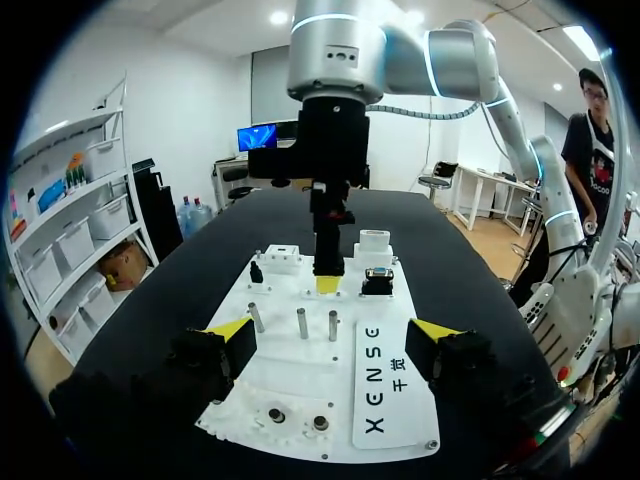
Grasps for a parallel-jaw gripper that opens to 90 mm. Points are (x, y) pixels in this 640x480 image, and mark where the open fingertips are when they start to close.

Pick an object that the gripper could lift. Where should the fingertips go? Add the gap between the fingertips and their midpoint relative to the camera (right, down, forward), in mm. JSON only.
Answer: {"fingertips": [[362, 277], [394, 302]], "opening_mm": 62, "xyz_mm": [62, 58, 262]}

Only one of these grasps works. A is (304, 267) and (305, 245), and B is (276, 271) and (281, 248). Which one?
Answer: B

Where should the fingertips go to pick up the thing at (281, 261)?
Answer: [[261, 267], [303, 252]]

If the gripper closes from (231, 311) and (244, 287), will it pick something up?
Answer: No

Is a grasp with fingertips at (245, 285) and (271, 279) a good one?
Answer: Yes

